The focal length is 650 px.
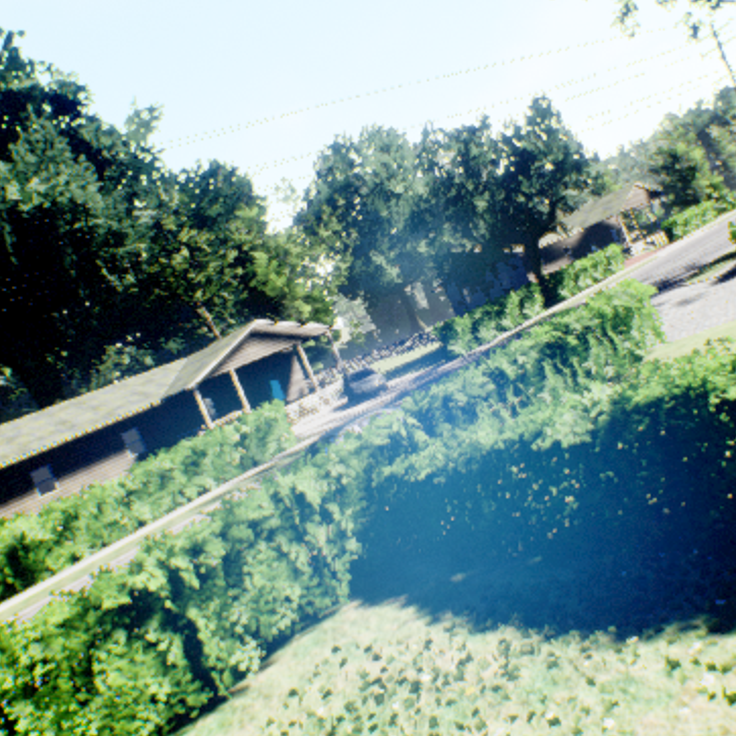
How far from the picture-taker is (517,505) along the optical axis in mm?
8772

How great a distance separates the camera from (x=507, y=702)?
19.6 feet

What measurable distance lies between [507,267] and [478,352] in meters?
26.4

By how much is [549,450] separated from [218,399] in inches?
1505

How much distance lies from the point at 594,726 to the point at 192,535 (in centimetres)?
527

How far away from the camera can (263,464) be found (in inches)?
1087

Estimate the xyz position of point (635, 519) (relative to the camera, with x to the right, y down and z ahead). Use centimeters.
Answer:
(304, 169, 726)

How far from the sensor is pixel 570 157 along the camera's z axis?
42069mm

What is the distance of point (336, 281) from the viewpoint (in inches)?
2909

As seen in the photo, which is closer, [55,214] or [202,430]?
[202,430]

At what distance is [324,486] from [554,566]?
3541 millimetres

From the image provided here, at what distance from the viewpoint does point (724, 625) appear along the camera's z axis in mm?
5331

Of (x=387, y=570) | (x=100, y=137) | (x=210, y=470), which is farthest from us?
(x=100, y=137)

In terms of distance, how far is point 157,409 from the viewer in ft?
137

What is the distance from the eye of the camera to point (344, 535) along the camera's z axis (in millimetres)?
10962

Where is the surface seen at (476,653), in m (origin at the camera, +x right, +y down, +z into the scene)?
(1.17, 2.97, 7.00)

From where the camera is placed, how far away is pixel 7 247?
164 ft

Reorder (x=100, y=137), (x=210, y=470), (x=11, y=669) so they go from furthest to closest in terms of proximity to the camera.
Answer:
1. (x=100, y=137)
2. (x=210, y=470)
3. (x=11, y=669)

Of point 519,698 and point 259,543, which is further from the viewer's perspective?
point 259,543

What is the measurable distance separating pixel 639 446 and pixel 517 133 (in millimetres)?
39308

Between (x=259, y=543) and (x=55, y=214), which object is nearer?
(x=259, y=543)

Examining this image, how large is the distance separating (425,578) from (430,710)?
9.95ft

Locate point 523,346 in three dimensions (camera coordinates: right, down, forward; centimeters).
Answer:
(328, -47, 1332)
